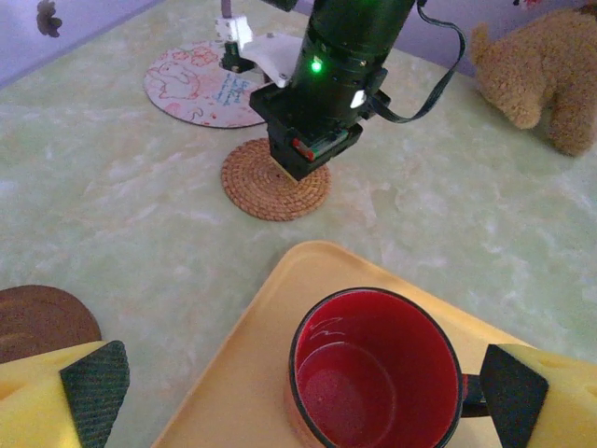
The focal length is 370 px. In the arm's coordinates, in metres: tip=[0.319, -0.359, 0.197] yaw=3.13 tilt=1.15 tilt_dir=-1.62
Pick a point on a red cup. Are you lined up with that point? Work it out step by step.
Red cup: at (377, 374)
Where the gripper would land if lowered straight down: (276, 431)
Offset right in the picture: about 0.069 m
Offset up in the picture: about 0.037 m
Picture right, in the arm's axes = (cos(yaw), sin(yaw)) = (cos(3.13), sin(3.13)) = (-1.000, 0.012)
Picture up, in the arm's axes = (-sin(yaw), cos(yaw)) = (-0.012, -1.000)
Move = offset right * picture right + offset up * picture up = 0.069 * (-1.000, 0.012) + 0.037 * (-0.012, -1.000) = (-0.069, -0.036) m
Goal = tip + move = (0.319, -0.359) + (-0.069, -0.036) = (0.250, -0.395) m
Distance to move = sqrt((-0.069)^2 + (-0.036)^2) = 0.078 m
Lined up (within 0.02 m)? 0.078 >= 0.02, so no
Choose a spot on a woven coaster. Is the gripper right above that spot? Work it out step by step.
Woven coaster: at (261, 191)
Where the gripper would land if lowered straight down: (276, 431)
Offset right in the picture: about -0.025 m
Offset up in the picture: about 0.196 m
Picture right, in the arm's axes = (cos(yaw), sin(yaw)) = (cos(3.13), sin(3.13)) = (-1.000, 0.012)
Picture up, in the arm's axes = (-sin(yaw), cos(yaw)) = (-0.012, -1.000)
Move = offset right * picture right + offset up * picture up = -0.025 * (-1.000, 0.012) + 0.196 * (-0.012, -1.000) = (0.023, -0.196) m
Goal = tip + move = (0.319, -0.359) + (0.023, -0.196) = (0.342, -0.555) m
Distance to move = sqrt(0.023^2 + (-0.196)^2) = 0.197 m
Lined up (within 0.02 m)? 0.197 >= 0.02, so no
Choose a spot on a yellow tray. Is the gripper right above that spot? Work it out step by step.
Yellow tray: at (247, 345)
Where the gripper would land if lowered straight down: (276, 431)
Offset right in the picture: about -0.024 m
Offset up in the picture: about 0.054 m
Picture right, in the arm's axes = (cos(yaw), sin(yaw)) = (cos(3.13), sin(3.13)) = (-1.000, 0.012)
Picture up, in the arm's axes = (-sin(yaw), cos(yaw)) = (-0.012, -1.000)
Move = offset right * picture right + offset up * picture up = -0.024 * (-1.000, 0.012) + 0.054 * (-0.012, -1.000) = (0.023, -0.054) m
Goal = tip + move = (0.319, -0.359) + (0.023, -0.054) = (0.342, -0.413) m
Distance to move = sqrt(0.023^2 + (-0.054)^2) = 0.059 m
Lined up (within 0.02 m)? 0.059 >= 0.02, so no
